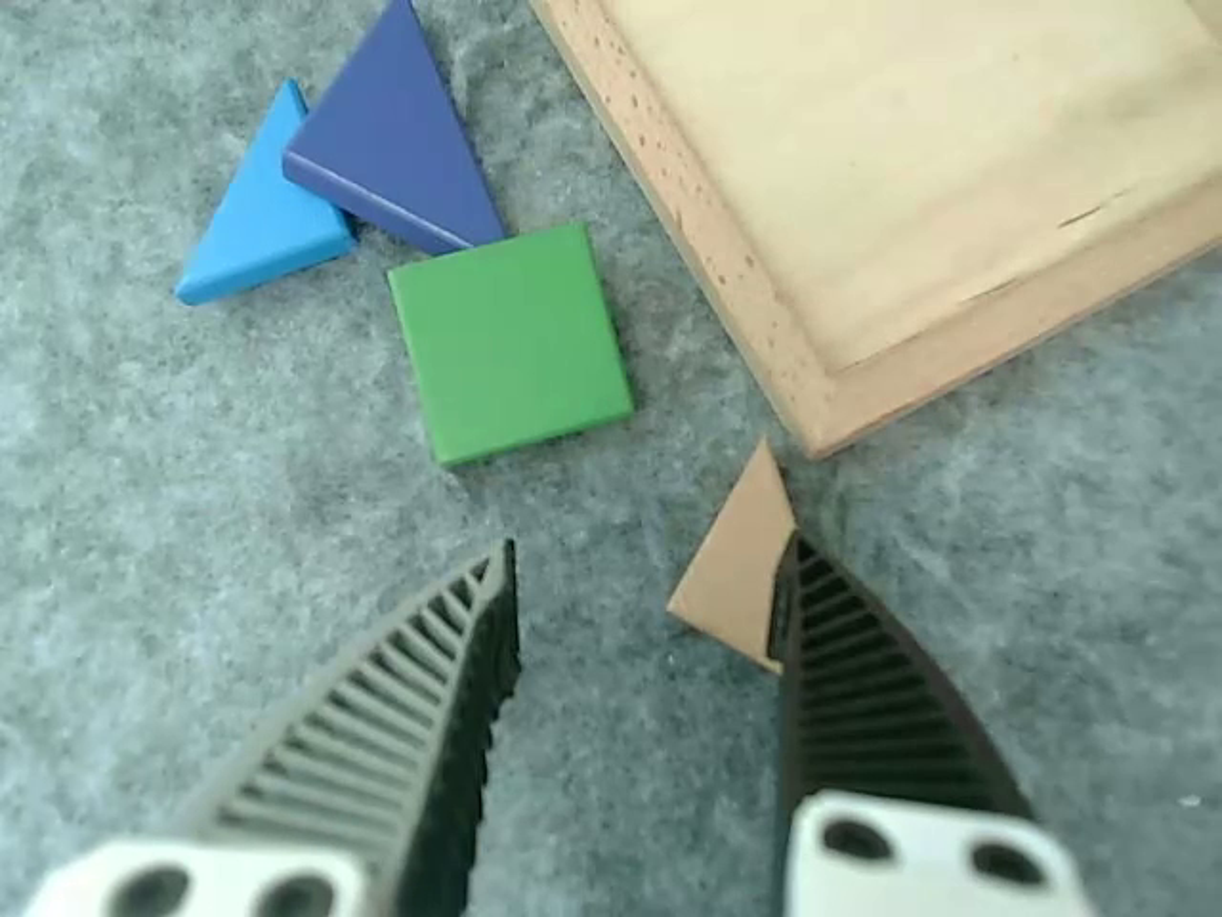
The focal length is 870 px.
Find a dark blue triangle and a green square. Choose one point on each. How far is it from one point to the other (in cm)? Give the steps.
Dark blue triangle: at (400, 138), depth ≈ 14.5 cm
Green square: at (506, 341), depth ≈ 13.1 cm
Difference in the image plane ≈ 4.0 cm
Depth difference = 14.5 − 13.1 = 1.4 cm
Distance = √(difference in the image plane² + depth difference²) = √(4.0² + 1.4²) = 4.2 cm
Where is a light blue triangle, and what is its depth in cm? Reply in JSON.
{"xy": [256, 209], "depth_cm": 14.8}
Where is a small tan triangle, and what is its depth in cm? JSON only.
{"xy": [734, 564], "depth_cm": 13.2}
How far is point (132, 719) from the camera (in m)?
0.14
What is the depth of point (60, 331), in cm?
15.0
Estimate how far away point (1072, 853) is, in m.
0.13
